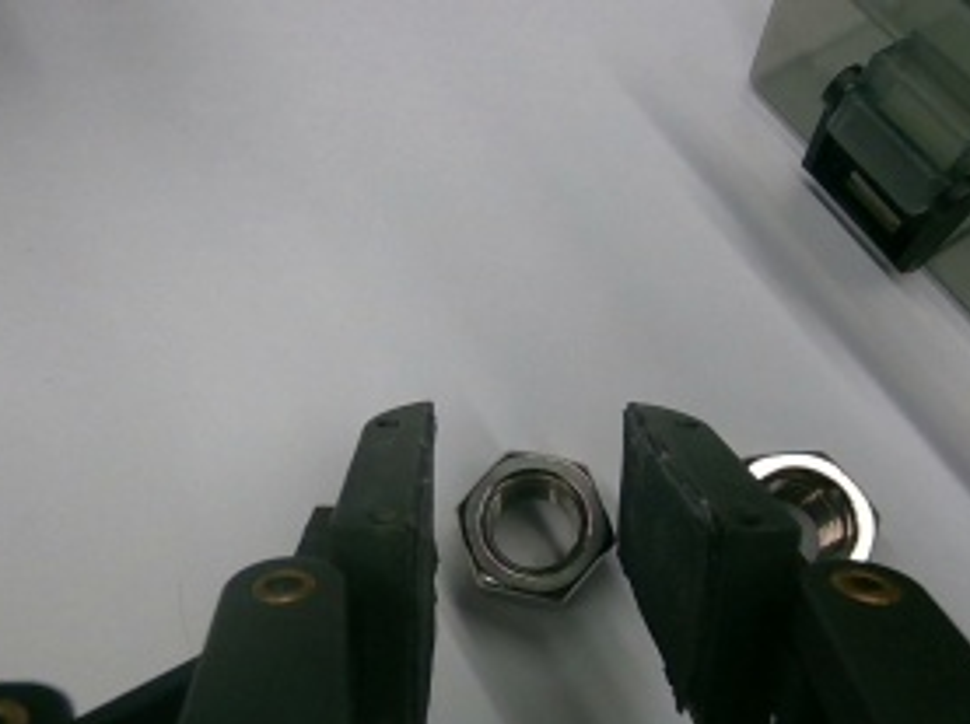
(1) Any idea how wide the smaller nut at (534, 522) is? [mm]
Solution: 18 millimetres.
